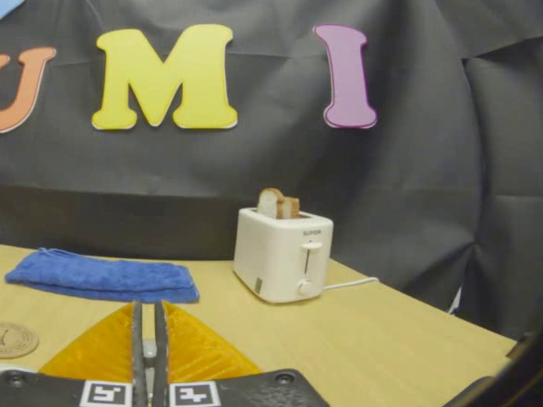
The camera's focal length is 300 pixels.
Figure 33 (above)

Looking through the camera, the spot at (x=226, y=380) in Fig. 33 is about 7.8 cm away.
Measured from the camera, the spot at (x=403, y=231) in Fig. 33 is 70.6 cm away.
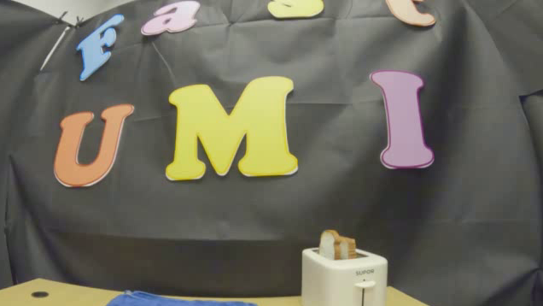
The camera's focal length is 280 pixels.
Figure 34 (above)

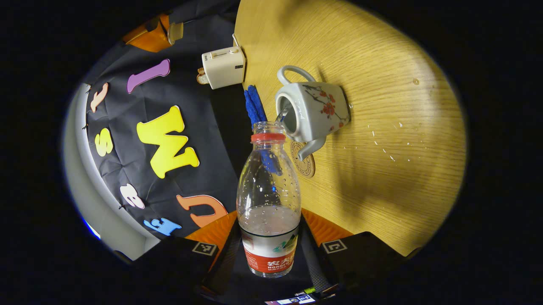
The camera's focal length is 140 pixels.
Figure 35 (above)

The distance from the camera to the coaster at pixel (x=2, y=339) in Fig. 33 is 21.7 cm.
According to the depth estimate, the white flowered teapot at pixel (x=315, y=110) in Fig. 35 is 9.3 cm from the camera.
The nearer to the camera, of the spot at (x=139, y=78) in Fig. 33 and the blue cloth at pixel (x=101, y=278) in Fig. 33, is the blue cloth at pixel (x=101, y=278) in Fig. 33.
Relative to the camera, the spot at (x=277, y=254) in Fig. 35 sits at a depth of 8.8 cm.
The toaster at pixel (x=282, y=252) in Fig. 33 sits 47.3 cm from the camera.
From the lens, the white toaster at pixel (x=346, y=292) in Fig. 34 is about 37.6 cm away.
